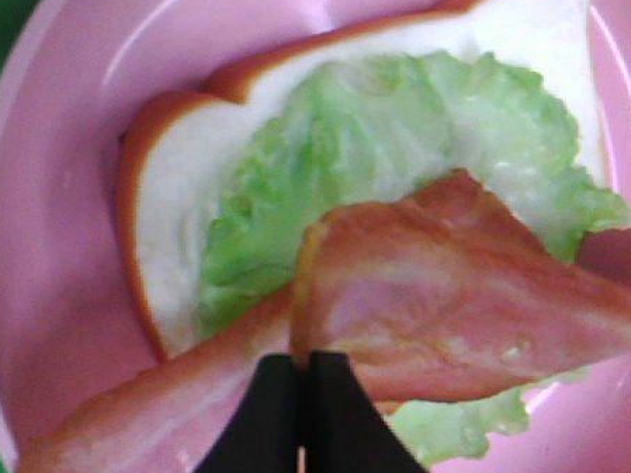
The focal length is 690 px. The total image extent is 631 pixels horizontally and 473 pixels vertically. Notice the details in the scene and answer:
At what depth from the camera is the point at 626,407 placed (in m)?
0.220

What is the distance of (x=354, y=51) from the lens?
0.518 feet

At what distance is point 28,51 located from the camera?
0.125 metres

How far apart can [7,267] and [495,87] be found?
0.117 metres

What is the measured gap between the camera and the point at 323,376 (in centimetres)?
10.6

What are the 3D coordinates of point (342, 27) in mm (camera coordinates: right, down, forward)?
(6, -51, 167)

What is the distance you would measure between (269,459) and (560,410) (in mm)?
163

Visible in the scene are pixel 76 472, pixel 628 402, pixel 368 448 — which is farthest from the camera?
pixel 628 402

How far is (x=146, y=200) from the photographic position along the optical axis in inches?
5.82

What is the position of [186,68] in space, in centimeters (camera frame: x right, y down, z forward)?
(-3.0, -3.9, 15.7)

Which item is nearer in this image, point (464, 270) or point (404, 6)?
point (464, 270)

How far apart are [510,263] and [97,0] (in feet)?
0.325

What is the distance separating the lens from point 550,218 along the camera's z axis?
0.181 meters

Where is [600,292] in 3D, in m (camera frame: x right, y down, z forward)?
(0.061, 0.012, 0.152)

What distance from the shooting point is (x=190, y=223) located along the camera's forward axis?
15.1cm

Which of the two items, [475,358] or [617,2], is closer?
[475,358]

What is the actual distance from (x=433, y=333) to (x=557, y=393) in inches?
3.96

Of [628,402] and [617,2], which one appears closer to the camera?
[617,2]

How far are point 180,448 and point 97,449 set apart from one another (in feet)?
0.056

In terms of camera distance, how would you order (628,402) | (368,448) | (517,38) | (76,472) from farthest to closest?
(628,402) → (517,38) → (76,472) → (368,448)

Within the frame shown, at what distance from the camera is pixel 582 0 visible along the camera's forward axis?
0.591 feet

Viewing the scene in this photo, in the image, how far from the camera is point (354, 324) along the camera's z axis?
0.137 m

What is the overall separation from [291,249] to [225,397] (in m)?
0.035
